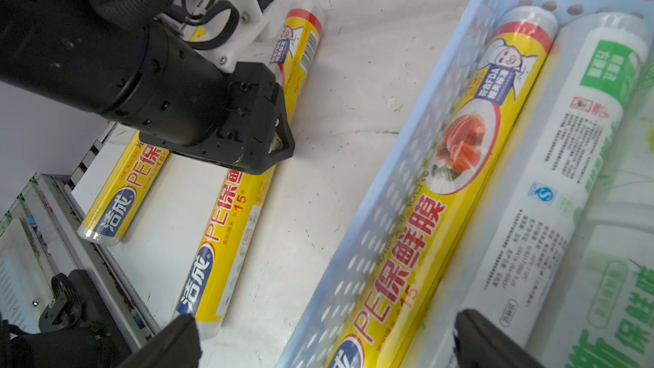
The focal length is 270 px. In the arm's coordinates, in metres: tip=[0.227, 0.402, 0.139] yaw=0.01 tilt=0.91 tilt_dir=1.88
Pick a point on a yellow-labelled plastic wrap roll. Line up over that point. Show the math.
Yellow-labelled plastic wrap roll: pixel (375, 337)
Going straight down, the gripper lands at: (371, 313)
Error right in the image ≈ 0.002 m
Error up in the image ≈ -0.012 m
Image right, in the arm's axes = (cos(yaw), sin(yaw)) = (cos(0.01), sin(0.01)) = (1.000, 0.010)
Image up, in the arm's axes = (-sin(yaw), cos(yaw)) = (-0.010, 1.000)
Move = error right × image right + error up × image up = 0.002 × (1.000, 0.010) + (-0.012) × (-0.010, 1.000) = (0.002, -0.012) m
Goal = tip + move = (0.227, 0.402) + (0.002, -0.012) = (0.229, 0.390) m
Length of the move = √(0.002² + (-0.012)²) = 0.012 m
Lined up before the move (within 0.02 m)? 0.012 < 0.02, so yes
